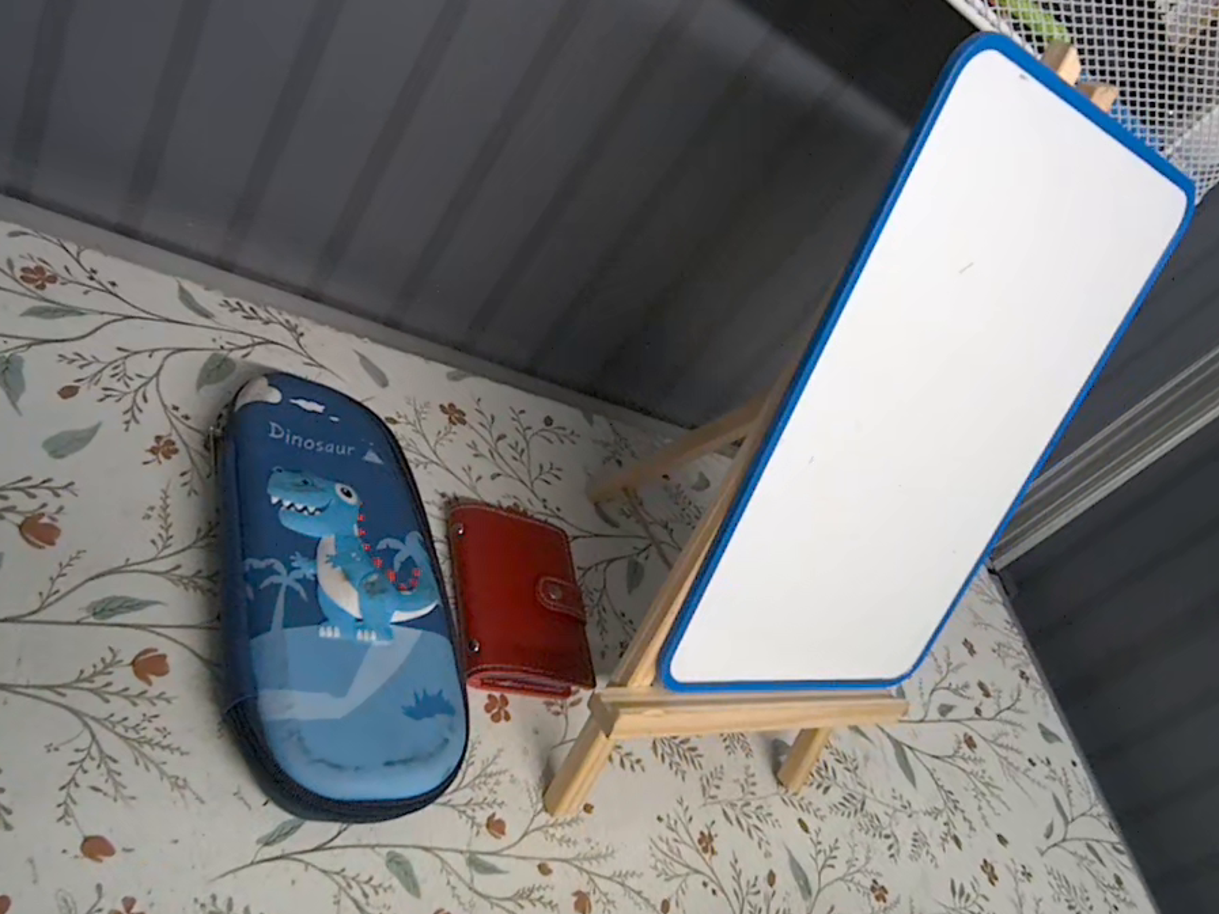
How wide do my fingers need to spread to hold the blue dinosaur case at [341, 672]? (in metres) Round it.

0.11 metres

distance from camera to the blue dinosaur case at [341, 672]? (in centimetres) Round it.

41 centimetres

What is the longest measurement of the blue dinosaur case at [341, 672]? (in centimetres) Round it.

21 centimetres

